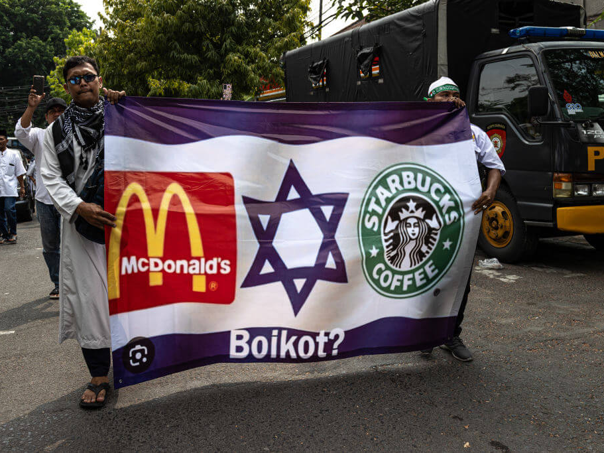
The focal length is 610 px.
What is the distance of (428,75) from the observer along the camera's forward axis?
7.49 metres

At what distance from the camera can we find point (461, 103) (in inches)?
154

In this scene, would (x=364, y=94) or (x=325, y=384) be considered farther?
(x=364, y=94)

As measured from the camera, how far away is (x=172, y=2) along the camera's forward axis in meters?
17.4

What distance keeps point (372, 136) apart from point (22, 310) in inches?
159

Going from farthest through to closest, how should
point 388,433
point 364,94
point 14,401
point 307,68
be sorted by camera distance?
point 307,68
point 364,94
point 14,401
point 388,433

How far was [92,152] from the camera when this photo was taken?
3.53 metres

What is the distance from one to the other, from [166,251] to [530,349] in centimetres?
261

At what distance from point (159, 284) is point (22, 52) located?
159 ft

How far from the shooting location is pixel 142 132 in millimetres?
3445

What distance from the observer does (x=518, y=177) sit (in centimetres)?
680

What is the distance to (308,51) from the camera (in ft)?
35.5

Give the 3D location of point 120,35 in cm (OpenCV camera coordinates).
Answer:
(-577, -607, 1934)

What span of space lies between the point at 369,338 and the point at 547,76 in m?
4.38

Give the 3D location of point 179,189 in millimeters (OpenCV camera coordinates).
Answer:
(-692, -210, 3431)

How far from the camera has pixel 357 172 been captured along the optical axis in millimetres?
3693

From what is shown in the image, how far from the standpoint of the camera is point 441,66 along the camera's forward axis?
730 cm

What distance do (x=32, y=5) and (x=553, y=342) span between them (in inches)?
2047

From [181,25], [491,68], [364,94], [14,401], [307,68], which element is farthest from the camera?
[181,25]

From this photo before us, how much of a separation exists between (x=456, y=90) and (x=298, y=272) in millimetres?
1688

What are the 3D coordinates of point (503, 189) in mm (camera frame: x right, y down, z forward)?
(2388, -440, 7154)

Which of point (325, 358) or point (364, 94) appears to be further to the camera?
point (364, 94)

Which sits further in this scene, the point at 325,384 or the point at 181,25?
the point at 181,25
